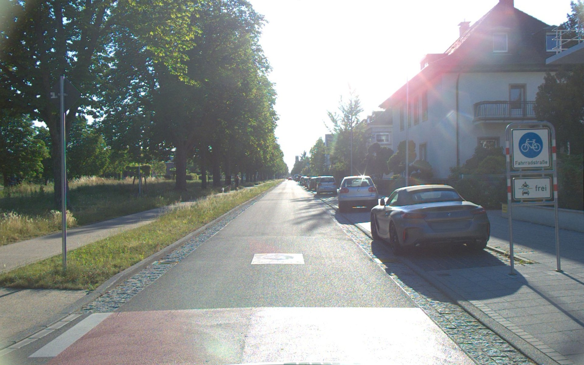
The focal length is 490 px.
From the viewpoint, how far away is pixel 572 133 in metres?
21.9

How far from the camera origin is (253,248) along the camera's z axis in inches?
428

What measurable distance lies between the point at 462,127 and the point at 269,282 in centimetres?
2649

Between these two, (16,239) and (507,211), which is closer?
(16,239)

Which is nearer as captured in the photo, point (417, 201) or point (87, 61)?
point (417, 201)

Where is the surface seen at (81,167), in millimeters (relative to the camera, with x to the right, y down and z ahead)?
(-33523, -1742, 76277)

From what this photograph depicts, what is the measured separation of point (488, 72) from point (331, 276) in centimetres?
2712

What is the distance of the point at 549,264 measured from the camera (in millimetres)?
7900

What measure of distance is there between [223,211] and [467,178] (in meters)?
9.96

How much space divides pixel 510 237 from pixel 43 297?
9277mm

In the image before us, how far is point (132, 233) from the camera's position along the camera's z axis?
12332 mm

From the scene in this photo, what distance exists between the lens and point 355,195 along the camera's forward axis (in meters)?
21.0

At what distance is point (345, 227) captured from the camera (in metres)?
15.2

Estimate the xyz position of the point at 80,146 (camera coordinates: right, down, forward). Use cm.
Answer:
(-3327, -482, 7568)

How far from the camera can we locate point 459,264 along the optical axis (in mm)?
8669

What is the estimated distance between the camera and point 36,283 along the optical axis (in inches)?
279

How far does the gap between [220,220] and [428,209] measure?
10.4 meters

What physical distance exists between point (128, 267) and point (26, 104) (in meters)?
11.4

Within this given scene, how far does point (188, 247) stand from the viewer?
37.8 ft

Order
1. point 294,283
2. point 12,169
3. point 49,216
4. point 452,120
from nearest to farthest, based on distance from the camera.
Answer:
1. point 294,283
2. point 49,216
3. point 452,120
4. point 12,169

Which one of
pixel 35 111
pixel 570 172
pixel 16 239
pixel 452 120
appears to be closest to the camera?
pixel 16 239

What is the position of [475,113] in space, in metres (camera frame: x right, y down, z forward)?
(11.25, -3.96, 30.95)

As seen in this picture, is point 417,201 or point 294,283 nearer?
point 294,283
